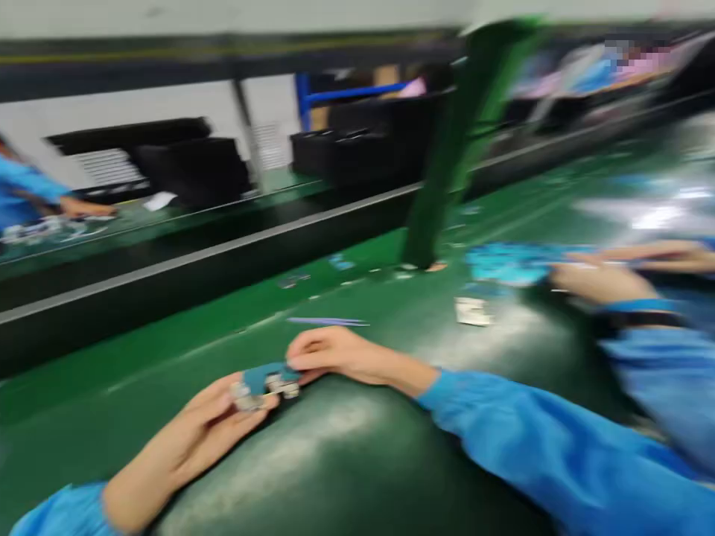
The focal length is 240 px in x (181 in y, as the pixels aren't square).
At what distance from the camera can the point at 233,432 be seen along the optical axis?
22.5 cm

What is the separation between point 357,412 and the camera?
11.65 inches

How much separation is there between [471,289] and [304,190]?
0.871m

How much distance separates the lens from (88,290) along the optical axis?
0.435 meters

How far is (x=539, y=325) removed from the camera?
1.460 ft

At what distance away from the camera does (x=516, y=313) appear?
0.457 metres

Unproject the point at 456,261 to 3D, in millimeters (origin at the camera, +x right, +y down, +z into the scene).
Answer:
(192, -18, 566)

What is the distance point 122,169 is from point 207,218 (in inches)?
48.54

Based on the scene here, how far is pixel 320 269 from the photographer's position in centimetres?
50.7

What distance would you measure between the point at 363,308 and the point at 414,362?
6.01 inches

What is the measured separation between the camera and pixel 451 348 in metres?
0.391

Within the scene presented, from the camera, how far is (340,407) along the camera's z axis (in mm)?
295

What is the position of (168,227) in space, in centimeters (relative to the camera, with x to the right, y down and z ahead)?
(-68.8, -20.0, 72.5)

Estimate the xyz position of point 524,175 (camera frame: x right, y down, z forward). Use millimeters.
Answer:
(911, -701, 1690)

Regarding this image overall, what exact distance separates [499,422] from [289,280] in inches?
14.71

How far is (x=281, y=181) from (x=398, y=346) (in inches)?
43.50

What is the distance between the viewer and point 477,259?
1.899 feet
